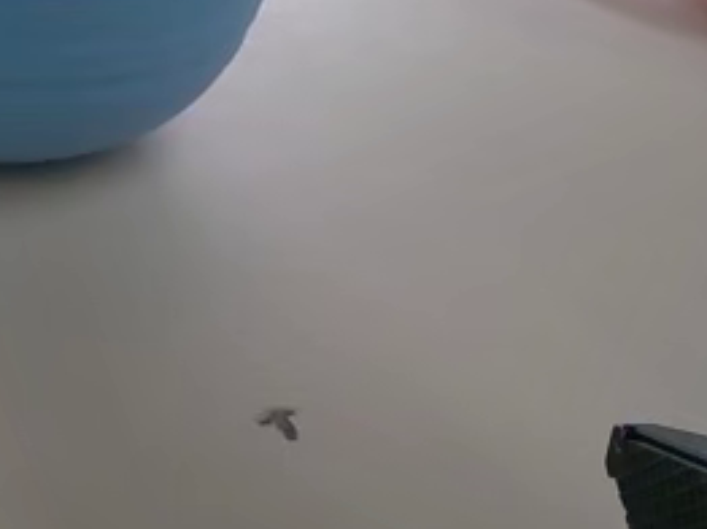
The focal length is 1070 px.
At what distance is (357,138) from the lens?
28.3cm

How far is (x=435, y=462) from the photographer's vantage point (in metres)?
0.18

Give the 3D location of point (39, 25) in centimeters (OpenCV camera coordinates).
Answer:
(-5.8, -4.5, 19.6)

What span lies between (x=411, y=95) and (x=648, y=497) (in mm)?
223

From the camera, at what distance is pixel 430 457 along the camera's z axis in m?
0.18

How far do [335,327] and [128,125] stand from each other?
0.07 m

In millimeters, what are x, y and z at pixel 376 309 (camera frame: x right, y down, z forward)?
(4, 9, 217)

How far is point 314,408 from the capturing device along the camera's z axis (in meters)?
0.19

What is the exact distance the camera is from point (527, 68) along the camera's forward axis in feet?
1.14

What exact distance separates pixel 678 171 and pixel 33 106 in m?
0.17

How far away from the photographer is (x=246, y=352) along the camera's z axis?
7.73 inches

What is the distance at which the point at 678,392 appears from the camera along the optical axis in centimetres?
21.0

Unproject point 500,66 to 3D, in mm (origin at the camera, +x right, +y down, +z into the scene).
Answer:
(43, -60, 347)

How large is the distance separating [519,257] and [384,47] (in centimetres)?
12.4

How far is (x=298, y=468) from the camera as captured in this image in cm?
17.2

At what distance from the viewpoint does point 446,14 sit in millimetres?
380
